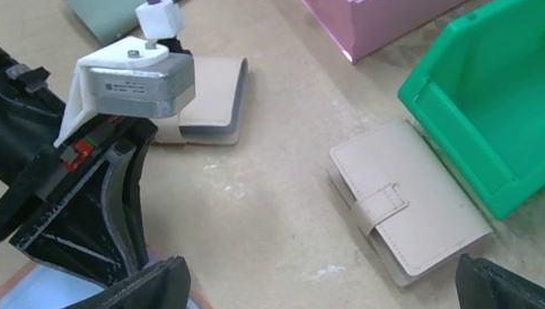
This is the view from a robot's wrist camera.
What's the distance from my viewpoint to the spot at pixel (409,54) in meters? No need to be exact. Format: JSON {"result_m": 0.41}
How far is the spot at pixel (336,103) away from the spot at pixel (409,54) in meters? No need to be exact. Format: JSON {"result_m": 0.08}
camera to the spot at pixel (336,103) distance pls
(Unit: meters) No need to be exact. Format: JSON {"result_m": 0.40}
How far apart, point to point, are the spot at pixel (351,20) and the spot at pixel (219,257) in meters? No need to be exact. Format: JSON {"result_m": 0.20}
